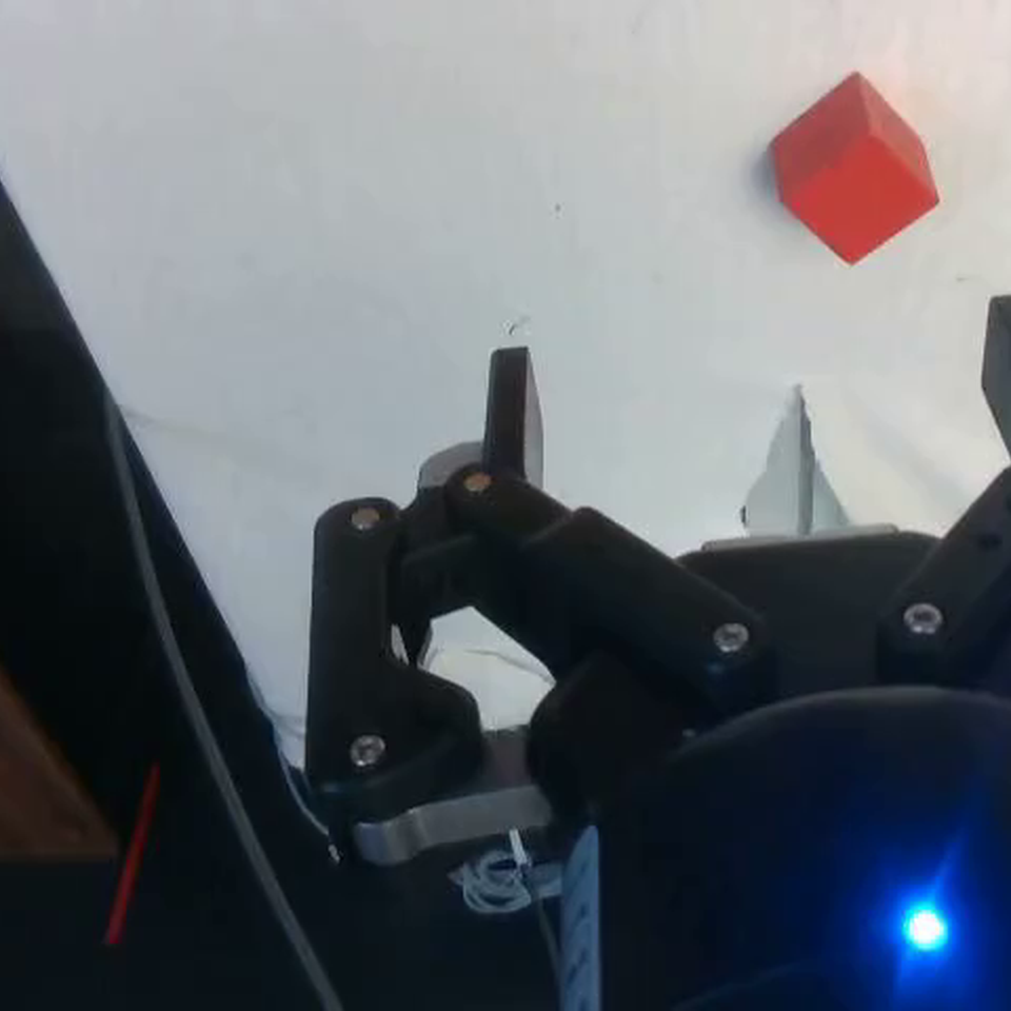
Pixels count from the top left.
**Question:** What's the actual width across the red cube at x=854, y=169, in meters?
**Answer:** 0.066m.

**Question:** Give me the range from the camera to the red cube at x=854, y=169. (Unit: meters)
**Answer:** 0.534m.

